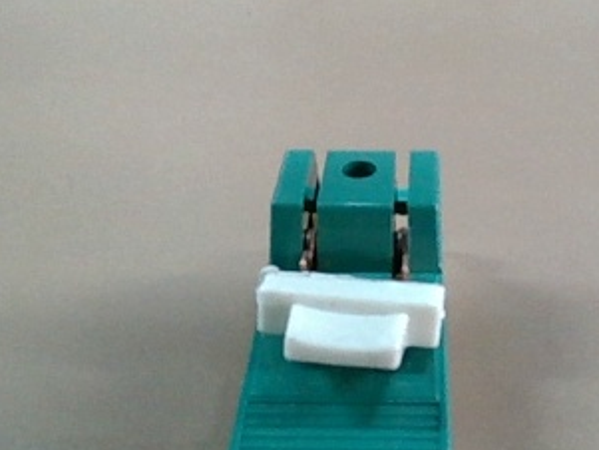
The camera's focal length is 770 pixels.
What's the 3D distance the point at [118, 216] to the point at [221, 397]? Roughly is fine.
~10 cm.
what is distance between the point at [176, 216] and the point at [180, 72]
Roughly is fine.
~12 cm.
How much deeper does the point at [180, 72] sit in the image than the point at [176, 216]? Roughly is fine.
~10 cm.
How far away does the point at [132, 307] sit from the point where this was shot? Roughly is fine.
~24 cm.
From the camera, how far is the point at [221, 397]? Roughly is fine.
~20 cm.
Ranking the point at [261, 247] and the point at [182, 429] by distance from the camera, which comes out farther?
The point at [261, 247].
